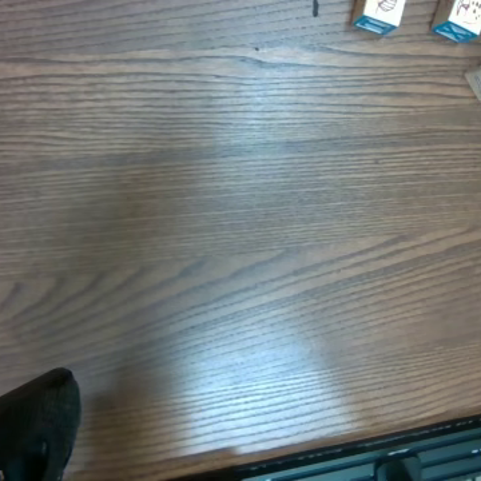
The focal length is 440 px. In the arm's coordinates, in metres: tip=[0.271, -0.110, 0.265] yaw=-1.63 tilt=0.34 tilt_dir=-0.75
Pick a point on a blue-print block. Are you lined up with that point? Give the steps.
Blue-print block: at (448, 28)
Going straight down, the gripper lands at: (224, 217)
Error right in the image ≈ 0.180 m
Error up in the image ≈ 0.153 m
Image right, in the arm's axes = (cos(yaw), sin(yaw)) = (cos(-1.63), sin(-1.63)) = (-0.059, -0.998)
Image up, in the arm's axes = (-sin(yaw), cos(yaw)) = (0.998, -0.059)
Move = error right × image right + error up × image up = 0.180 × (-0.059, -0.998) + 0.153 × (0.998, -0.059) = (0.142, -0.189) m
New position = tip + move = (0.271, -0.110) + (0.142, -0.189) = (0.413, -0.299) m
Length of the move = √(0.142² + (-0.189)²) = 0.236 m
Lined up (within 0.02 m)? 0.236 ≥ 0.02, so no
